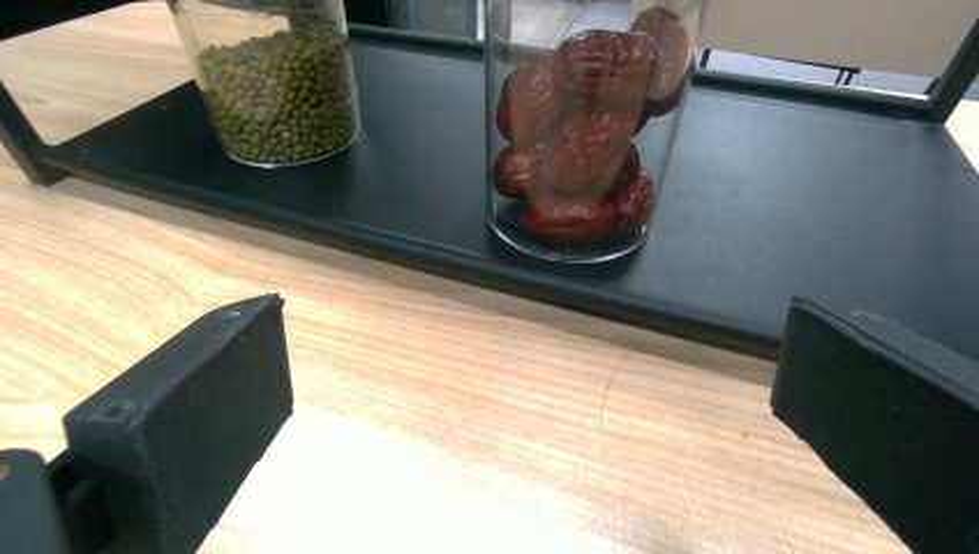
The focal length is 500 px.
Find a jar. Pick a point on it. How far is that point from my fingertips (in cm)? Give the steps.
Where the fingertips would meet: pixel (528, 306), depth ≈ 11.2 cm
Jar: pixel (589, 61), depth ≈ 13.4 cm
Forward = object depth - fingertip depth = 13.4 - 11.2 = 2.2 cm
Right of the fingertips ≈ 1.8 cm
Down from the fingertips ≈ -6.4 cm
Total distance = sqrt(forward^2 + right^2 + down^2) = sqrt(2.2^2 + 1.8^2 + (-6.4)^2) = 7.0 cm
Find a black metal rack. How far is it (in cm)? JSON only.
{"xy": [818, 206], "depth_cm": 20.0}
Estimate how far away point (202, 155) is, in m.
0.223
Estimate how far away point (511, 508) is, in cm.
12.0
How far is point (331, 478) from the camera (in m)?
0.125
